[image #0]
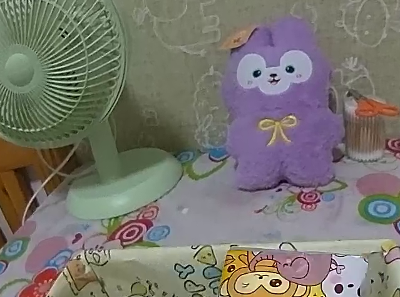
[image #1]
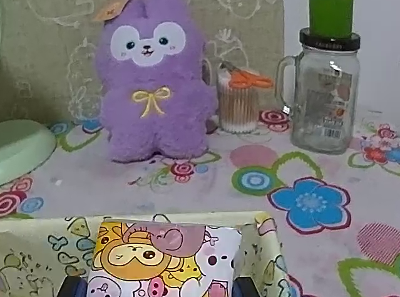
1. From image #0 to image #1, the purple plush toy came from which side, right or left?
right
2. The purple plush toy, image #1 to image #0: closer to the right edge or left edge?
right edge
